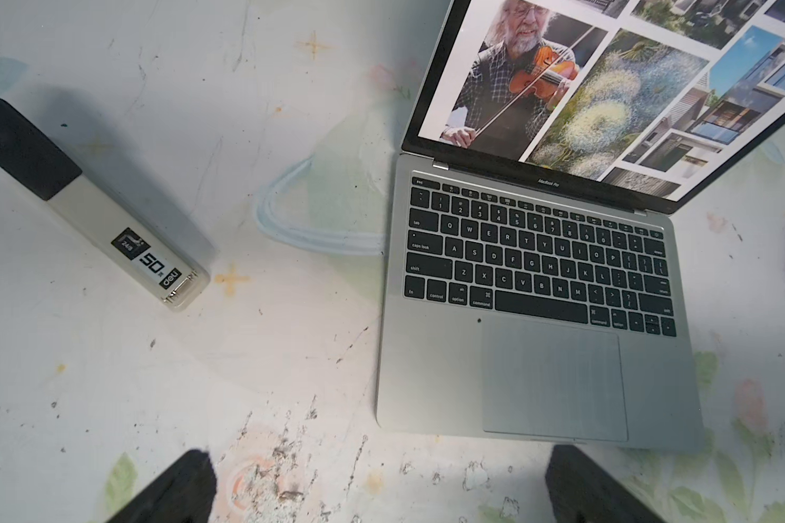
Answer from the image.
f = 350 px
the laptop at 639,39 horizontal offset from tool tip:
18 centimeters right
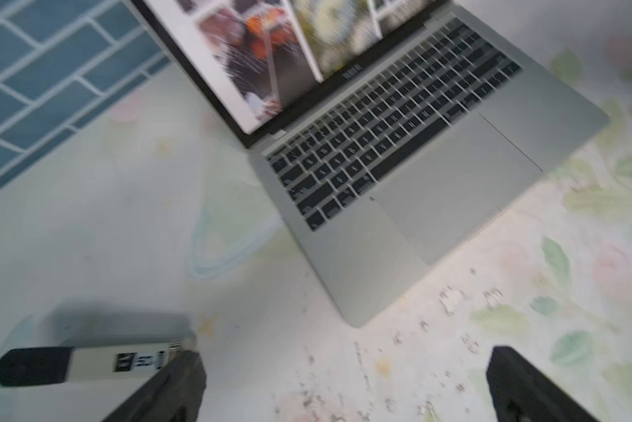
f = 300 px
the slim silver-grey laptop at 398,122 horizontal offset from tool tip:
6 centimeters right
